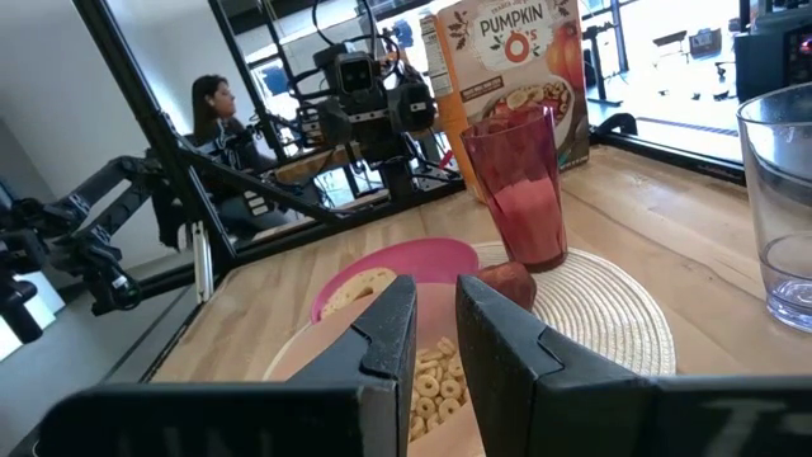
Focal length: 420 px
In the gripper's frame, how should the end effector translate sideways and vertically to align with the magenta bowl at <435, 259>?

right by 1.5 centimeters, down by 16.4 centimeters

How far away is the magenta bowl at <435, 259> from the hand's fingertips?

about 40.9 centimeters

